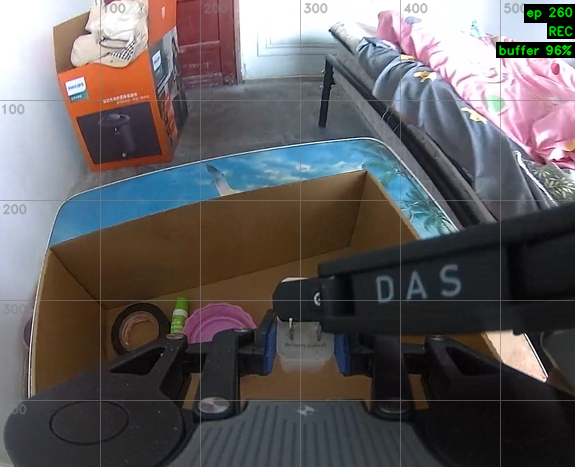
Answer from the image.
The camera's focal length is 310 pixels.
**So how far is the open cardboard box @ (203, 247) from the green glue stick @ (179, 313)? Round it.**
approximately 7 centimeters

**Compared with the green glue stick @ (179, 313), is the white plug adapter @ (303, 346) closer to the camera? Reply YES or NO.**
YES

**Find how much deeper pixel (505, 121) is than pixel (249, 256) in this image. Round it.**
approximately 20 centimeters

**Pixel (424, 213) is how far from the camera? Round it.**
approximately 40 centimeters

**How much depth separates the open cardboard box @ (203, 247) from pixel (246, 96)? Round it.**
approximately 136 centimeters

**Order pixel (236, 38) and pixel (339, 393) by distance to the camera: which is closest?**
pixel (339, 393)

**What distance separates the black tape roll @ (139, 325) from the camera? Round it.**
approximately 28 centimeters

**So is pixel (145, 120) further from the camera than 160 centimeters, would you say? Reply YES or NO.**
NO

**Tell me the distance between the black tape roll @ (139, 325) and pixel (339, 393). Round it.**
approximately 21 centimeters

